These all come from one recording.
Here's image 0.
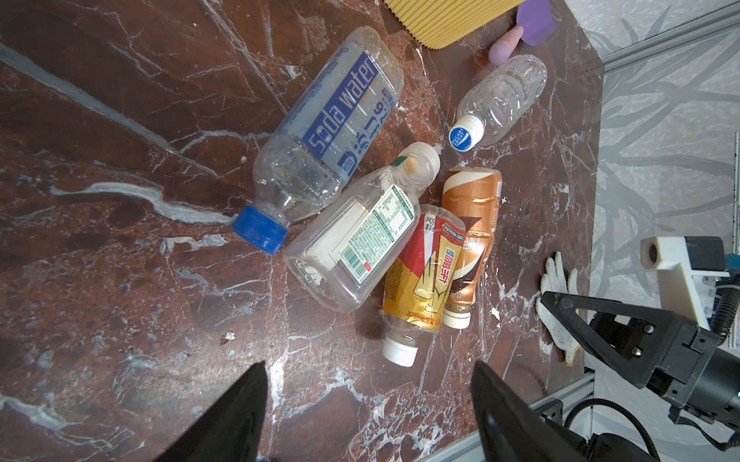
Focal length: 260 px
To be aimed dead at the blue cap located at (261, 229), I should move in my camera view up.
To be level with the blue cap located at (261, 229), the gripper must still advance 8.4 cm.
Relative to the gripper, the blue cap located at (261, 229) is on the left.
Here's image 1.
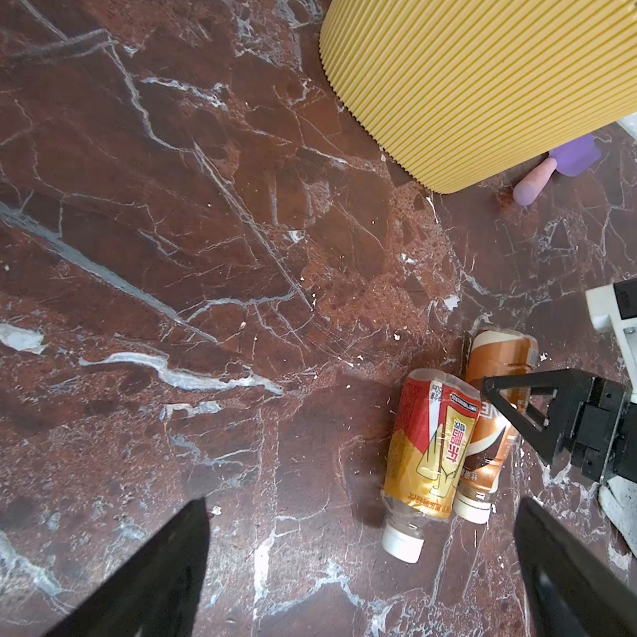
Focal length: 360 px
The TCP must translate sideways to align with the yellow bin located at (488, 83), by 8.8 cm to the right.
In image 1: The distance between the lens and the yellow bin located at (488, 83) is 23.8 cm.
